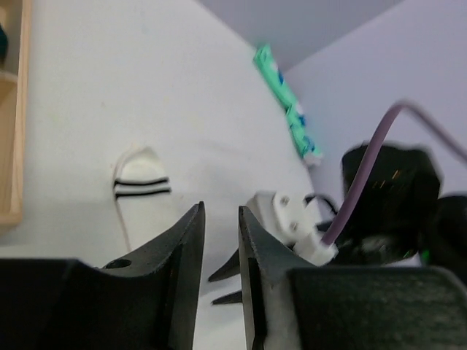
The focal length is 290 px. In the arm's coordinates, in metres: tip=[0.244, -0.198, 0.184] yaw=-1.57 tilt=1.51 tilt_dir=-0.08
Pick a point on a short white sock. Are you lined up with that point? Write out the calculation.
Short white sock: pixel (148, 211)
Where the gripper would land if lowered vertically: (61, 268)
Gap right in the image ≈ 0.072 m
Gap up in the image ≈ 0.083 m
Image right, in the arm's axes = (cos(yaw), sin(yaw)) = (cos(-1.57), sin(-1.57)) = (0.001, -1.000)
Image up, in the arm's axes = (-sin(yaw), cos(yaw)) = (1.000, 0.001)
Move = gap right · image right + gap up · image up = 0.072 · (0.001, -1.000) + 0.083 · (1.000, 0.001) = (0.083, -0.072) m
Target = tip + move = (0.244, -0.198) + (0.083, -0.072) = (0.327, -0.270) m
Length of the move = √(0.083² + (-0.072)²) = 0.110 m
Lined up (within 0.02 m)? 0.110 ≥ 0.02, so no
